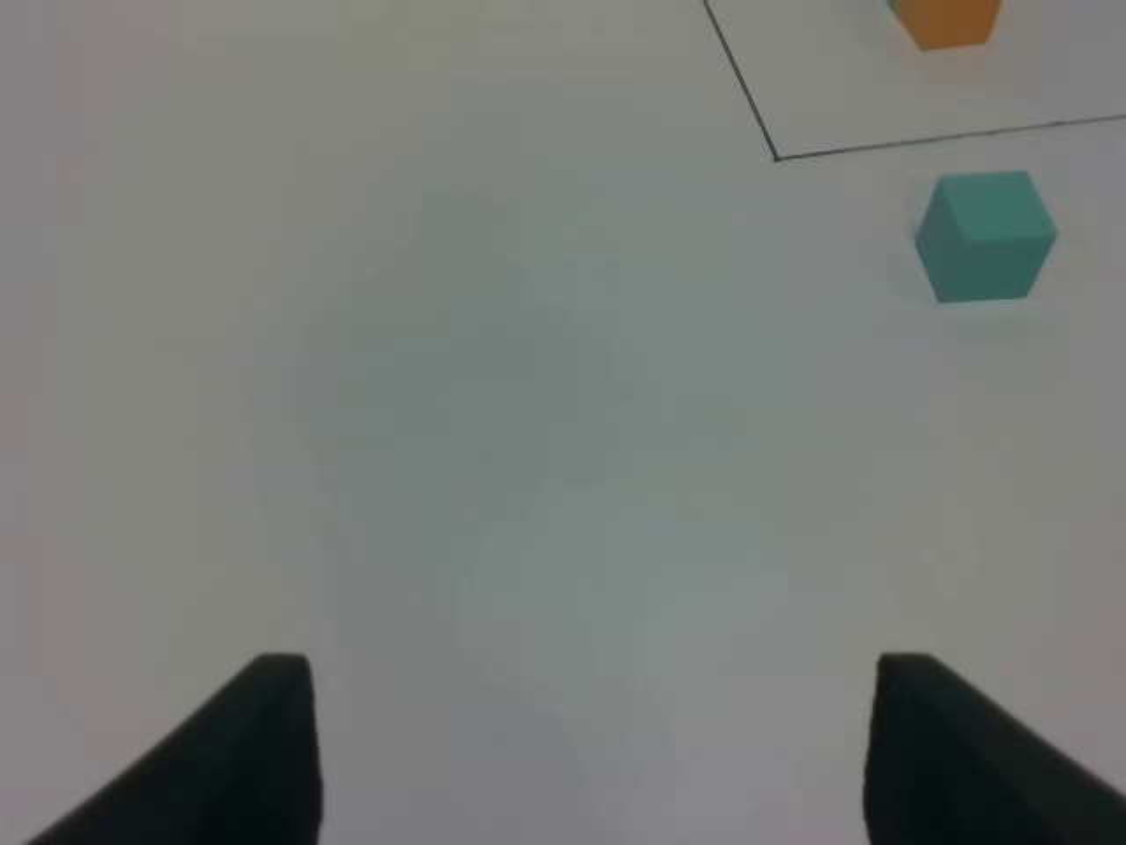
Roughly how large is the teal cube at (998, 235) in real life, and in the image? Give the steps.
Actual size ≈ 6.2 cm
Edges: (917, 241), (1055, 232)
Size in pixels = √((1055 - 917)² + (241 - 232)²) = 138 px
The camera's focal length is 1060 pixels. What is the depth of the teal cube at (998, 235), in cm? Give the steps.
Depth = focal length · actual size / size in pixels = 1060 · 6.2 / 138 = 47.6 cm
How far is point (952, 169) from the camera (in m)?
0.539
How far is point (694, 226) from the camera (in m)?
0.509
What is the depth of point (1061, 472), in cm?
42.6
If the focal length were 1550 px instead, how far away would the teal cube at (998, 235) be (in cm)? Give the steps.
Depth = focal length · actual size / size in pixels = 1550 · 6.2 / 138 = 69.6 cm
